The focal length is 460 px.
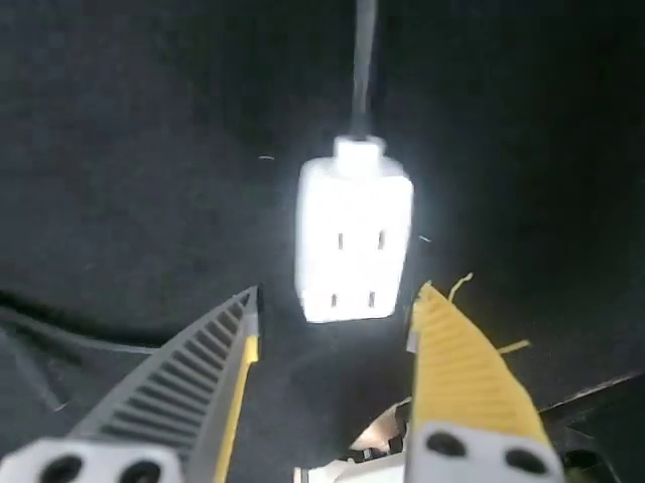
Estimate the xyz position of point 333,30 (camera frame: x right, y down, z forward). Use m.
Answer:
(0.006, -0.053, 0.118)

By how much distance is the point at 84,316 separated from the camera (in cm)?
16.5

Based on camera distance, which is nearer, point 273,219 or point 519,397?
point 519,397

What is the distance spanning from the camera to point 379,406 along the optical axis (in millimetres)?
205

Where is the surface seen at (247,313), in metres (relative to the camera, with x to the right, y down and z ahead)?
(-0.016, 0.020, 0.114)

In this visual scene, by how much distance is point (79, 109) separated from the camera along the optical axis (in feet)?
0.410

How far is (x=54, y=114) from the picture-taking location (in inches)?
4.93

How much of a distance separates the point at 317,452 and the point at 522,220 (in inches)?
5.68

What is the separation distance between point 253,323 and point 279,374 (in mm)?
82

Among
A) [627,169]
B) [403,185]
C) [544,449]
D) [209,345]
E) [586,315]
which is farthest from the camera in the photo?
[586,315]

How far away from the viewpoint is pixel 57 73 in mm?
119

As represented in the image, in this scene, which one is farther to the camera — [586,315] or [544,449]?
[586,315]

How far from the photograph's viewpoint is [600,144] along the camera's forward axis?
0.463ft

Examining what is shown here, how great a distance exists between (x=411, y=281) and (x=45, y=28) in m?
0.134

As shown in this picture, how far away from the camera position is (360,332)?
0.180 metres

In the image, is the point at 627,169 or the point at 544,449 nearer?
the point at 544,449

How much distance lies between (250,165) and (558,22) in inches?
3.62

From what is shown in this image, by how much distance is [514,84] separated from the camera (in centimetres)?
12.9

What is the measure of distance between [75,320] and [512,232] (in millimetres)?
157

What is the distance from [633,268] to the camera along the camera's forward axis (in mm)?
169

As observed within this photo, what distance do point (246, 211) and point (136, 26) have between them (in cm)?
5.9

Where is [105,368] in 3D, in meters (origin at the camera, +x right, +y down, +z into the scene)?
(-0.079, 0.052, 0.178)

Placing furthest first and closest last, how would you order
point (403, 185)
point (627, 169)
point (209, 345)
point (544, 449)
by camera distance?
1. point (627, 169)
2. point (403, 185)
3. point (209, 345)
4. point (544, 449)
